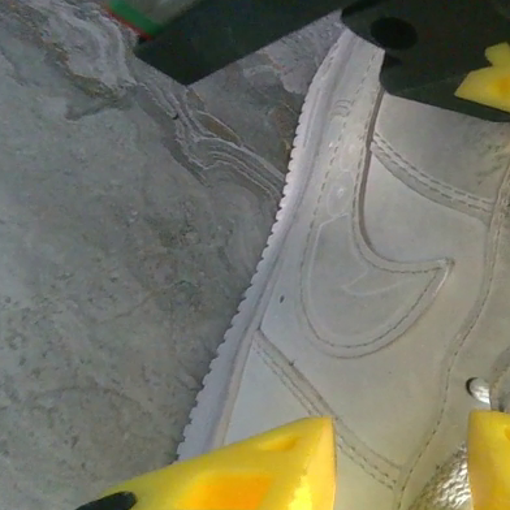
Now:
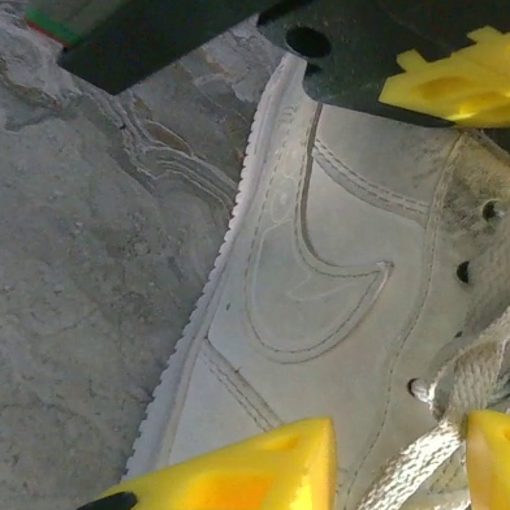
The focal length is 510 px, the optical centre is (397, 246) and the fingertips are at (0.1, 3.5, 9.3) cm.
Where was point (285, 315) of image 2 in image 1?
[341, 309]
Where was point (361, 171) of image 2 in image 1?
[422, 166]
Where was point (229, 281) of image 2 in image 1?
[282, 273]
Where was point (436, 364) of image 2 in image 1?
[501, 365]
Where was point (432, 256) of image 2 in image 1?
[495, 255]
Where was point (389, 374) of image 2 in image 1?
[447, 372]
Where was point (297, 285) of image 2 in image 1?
[353, 280]
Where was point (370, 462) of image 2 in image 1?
[425, 460]
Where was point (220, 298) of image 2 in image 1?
[273, 290]
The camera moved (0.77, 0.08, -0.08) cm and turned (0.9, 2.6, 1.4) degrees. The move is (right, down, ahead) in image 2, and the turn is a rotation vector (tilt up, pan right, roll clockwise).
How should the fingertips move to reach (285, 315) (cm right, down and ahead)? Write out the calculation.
Same point in image 1: (341, 309)
Lens distortion: small
Corrected for the turn = (341, 309) rotated by (-0.9, -2.6, -1.4) degrees = (319, 319)
Disparity in x = 319 - 285 = 34 px
Pixels from centre = 319 - 397 = -78 px
Depth = (focal length * move right - pixels from centre * move ahead) / disparity = (510 * 0.77 - (-78) * (-0.08)) / 34 = (392.7 - 6.24) / 34 = 386.46 / 34 = 11.4 cm
Right of the camera = (x - centre x) * depth / focal length = (285 - 397) * 11.4 / 510 = -2.5 cm
Down from the camera = (y - centre y) * depth / focal length = (315 - 246) * 11.4 / 510 = 1.5 cm
Offset = (right, down, depth) - fingertips = (-2.5, 1.5, 11.4) - (0.1, 3.5, 9.3) = (-2.6, -2.0, 2.1) cm
Is that point where the fingertips would close? no
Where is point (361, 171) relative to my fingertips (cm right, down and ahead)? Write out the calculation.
Same point in image 1: (422, 166)
Lens distortion: small
Corrected for the turn = (422, 166) rotated by (-0.9, -2.6, -1.4) degrees = (397, 174)
Disparity in x = 397 - 361 = 36 px
Pixels from centre = 397 - 397 = 0 px
Depth = (focal length * move right - pixels from centre * move ahead) / disparity = (510 * 0.77 - 0 * (-0.08)) / 36 = (392.7 - 0) / 36 = 392.7 / 36 = 10.9 cm
Right of the camera = (x - centre x) * depth / focal length = (361 - 397) * 10.9 / 510 = -0.8 cm
Down from the camera = (y - centre y) * depth / focal length = (171 - 246) * 10.9 / 510 = -1.6 cm
Offset = (right, down, depth) - fingertips = (-0.8, -1.6, 10.9) - (0.1, 3.5, 9.3) = (-0.9, -5.1, 1.6) cm
Is that point where the fingertips would close? no
